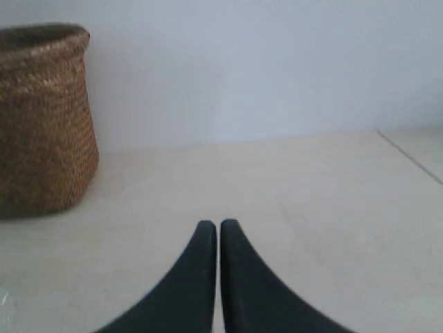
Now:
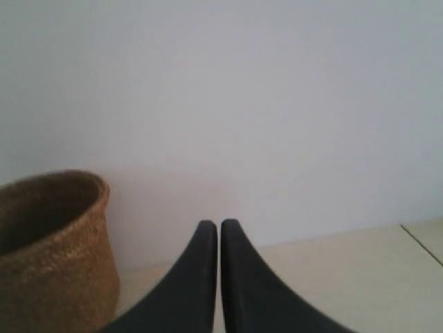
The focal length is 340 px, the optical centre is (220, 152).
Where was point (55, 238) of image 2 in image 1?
[32, 52]
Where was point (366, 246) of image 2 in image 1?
[342, 143]
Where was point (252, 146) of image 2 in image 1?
[242, 26]
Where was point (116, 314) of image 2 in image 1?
[92, 179]
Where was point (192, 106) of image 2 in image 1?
out of view
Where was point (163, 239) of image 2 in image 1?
[144, 121]
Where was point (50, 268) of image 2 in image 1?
[26, 90]
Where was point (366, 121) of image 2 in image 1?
[358, 10]
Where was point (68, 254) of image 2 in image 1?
[45, 81]
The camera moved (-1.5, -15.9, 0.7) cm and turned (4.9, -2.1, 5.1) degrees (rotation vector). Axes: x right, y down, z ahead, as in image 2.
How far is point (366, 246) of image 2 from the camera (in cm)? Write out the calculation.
Same point in image 1: (342, 143)
Lens distortion: small
Corrected for the turn = (342, 143) rotated by (-4.9, 2.1, -5.1) degrees = (356, 161)
Shift in y = 161 - 246 = -85 px
Pixels from centre = 161 - 152 = 9 px
Depth = (focal length × move down - pixels from centre × move ahead) / shift = (340 × (-15.9) - 9 × 0.7) / (-85) = (-5406 - 6.3) / (-85) = -5412.3 / (-85) = 63.7 cm
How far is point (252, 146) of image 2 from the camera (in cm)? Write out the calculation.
Same point in image 1: (242, 26)
Lens distortion: small
Corrected for the turn = (242, 26) rotated by (-4.9, 2.1, -5.1) degrees = (244, 56)
Shift in y = 56 - 146 = -90 px
Pixels from centre = 56 - 152 = -96 px
Depth = (focal length × move down - pixels from centre × move ahead) / shift = (340 × (-15.9) - (-96) × 0.7) / (-90) = (-5406 - (-67.2)) / (-90) = -5338.8 / (-90) = 59.3 cm
